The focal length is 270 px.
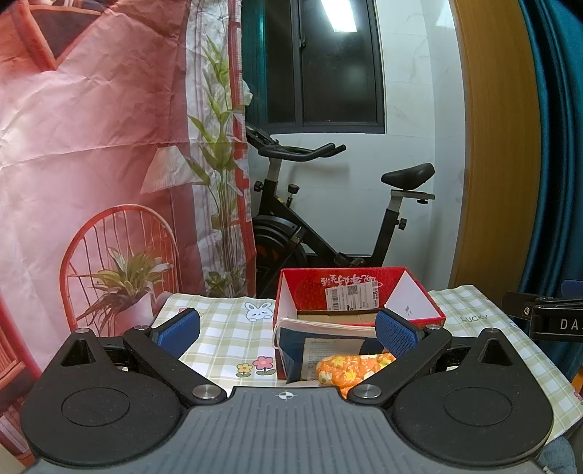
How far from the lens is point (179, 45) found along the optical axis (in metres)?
0.59

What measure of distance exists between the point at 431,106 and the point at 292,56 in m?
0.81

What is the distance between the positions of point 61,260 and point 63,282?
0.140 feet

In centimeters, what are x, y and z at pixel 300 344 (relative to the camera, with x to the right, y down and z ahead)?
(1.7, 14.5, 37.1)

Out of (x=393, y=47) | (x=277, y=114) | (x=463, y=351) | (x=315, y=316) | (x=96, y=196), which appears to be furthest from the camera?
(x=277, y=114)

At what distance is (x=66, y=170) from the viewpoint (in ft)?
1.20

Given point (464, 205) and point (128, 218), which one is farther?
point (464, 205)

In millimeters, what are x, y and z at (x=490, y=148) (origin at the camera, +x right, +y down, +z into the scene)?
(608, -284, 607)

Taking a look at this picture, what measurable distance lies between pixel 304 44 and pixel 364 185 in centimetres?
89.0

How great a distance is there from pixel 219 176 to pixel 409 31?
121.7cm

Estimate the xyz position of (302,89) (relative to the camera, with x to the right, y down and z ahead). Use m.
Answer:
(0.073, -0.859, 1.337)

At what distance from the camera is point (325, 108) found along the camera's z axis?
133.4 cm

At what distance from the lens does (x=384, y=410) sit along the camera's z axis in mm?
53

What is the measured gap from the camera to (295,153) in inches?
40.83

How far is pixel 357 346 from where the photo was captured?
1.198ft

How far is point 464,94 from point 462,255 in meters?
0.53

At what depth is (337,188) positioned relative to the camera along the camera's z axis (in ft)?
4.43

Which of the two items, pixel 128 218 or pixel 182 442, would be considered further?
pixel 128 218

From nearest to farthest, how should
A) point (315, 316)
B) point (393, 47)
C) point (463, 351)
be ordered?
point (463, 351), point (315, 316), point (393, 47)

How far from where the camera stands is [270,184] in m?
1.21

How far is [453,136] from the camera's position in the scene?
85.4 cm

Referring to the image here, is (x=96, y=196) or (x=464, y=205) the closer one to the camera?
(x=96, y=196)

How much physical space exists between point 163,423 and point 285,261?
4.022 feet
